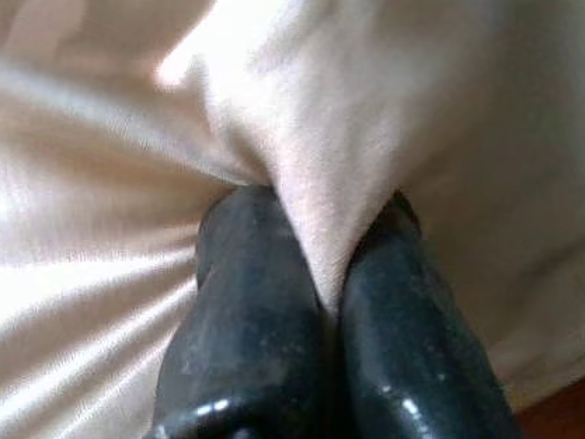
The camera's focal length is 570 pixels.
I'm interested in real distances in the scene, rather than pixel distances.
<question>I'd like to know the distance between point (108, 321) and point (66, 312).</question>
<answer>0.7 cm</answer>
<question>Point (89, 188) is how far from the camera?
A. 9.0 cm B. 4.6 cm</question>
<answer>A</answer>
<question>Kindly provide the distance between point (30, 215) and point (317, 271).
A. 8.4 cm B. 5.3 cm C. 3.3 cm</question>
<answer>B</answer>
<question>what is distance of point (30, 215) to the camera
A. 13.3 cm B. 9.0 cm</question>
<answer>B</answer>
